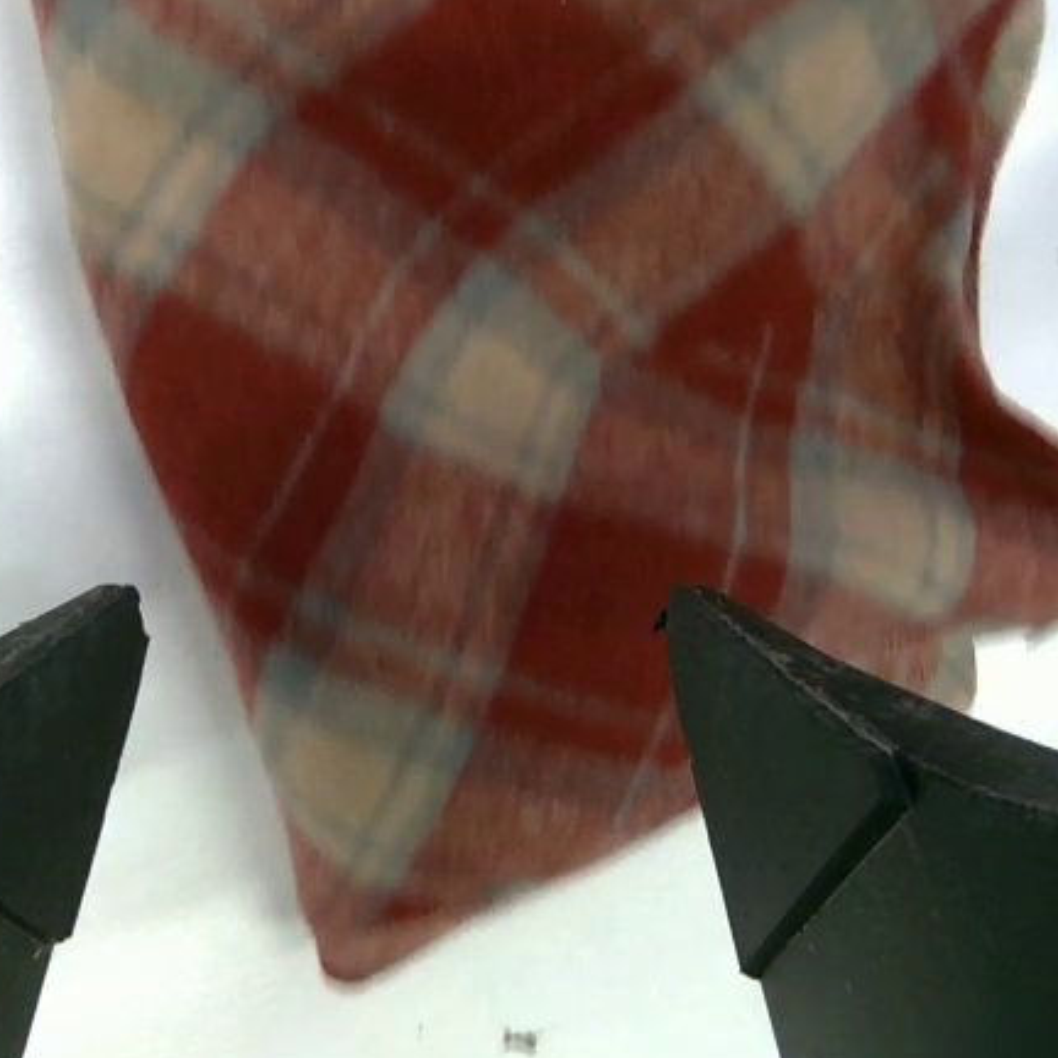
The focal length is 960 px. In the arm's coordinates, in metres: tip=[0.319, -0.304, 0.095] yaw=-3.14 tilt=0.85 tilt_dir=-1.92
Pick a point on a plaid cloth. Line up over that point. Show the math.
Plaid cloth: at (527, 233)
Going straight down, the gripper lands at: (327, 557)
Offset right in the picture ~ 0.043 m
Offset up in the picture ~ 0.065 m
Picture right, in the arm's axes = (cos(yaw), sin(yaw)) = (cos(-3.14), sin(-3.14)) = (-1.000, -0.002)
Picture up, in the arm's axes = (-sin(yaw), cos(yaw)) = (0.002, -1.000)
Move = offset right * picture right + offset up * picture up = 0.043 * (-1.000, -0.002) + 0.065 * (0.002, -1.000) = (-0.043, -0.065) m
Goal = tip + move = (0.319, -0.304) + (-0.043, -0.065) = (0.276, -0.369) m
Length of the move = sqrt((-0.043)**2 + (-0.065)**2) = 0.078 m
Lined up already (within 0.02 m)? 0.078 >= 0.02, so no
